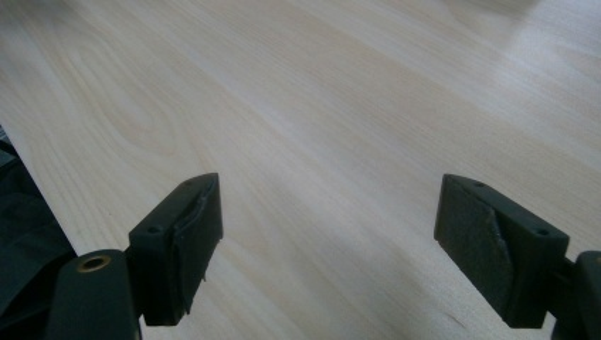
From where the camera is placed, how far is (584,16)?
0.18 meters

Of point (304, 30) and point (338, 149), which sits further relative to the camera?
point (304, 30)

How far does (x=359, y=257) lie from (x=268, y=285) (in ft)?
0.13

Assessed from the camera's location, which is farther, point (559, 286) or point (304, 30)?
point (304, 30)

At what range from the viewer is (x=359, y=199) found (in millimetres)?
140

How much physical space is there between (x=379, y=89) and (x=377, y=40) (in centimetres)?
4.0

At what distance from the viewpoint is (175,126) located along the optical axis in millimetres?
169

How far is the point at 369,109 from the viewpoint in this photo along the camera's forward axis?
0.16m

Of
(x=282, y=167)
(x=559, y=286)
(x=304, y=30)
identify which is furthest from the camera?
(x=304, y=30)

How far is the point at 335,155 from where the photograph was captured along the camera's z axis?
0.498ft

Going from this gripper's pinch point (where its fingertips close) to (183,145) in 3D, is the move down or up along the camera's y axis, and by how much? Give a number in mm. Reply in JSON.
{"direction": "up", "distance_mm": 22}

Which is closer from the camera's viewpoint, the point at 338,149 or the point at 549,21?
the point at 338,149

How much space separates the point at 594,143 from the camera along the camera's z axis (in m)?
0.14

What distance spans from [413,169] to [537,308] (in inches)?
3.31

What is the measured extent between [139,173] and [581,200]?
0.20 m

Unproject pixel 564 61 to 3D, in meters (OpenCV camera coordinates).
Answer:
(0.147, -0.061, 0.169)

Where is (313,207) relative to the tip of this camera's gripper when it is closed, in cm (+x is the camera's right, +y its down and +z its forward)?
(-0.2, 0.8, 2.8)

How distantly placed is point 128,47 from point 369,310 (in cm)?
21.4

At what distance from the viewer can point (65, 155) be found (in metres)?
0.17

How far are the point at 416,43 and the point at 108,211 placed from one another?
193 mm

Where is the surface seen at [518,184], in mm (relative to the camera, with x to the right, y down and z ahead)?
(98, 6, 137)

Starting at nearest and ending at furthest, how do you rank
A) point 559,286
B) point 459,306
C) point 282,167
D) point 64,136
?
point 559,286
point 459,306
point 282,167
point 64,136

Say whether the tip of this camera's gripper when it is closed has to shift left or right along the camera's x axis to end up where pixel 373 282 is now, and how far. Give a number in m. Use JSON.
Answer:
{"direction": "right", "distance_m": 0.021}

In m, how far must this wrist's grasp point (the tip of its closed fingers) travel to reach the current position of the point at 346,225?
0.03

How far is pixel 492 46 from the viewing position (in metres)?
0.18

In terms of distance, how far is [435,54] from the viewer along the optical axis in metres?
0.18

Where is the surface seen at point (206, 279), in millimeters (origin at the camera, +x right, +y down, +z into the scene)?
(-39, 46, 129)
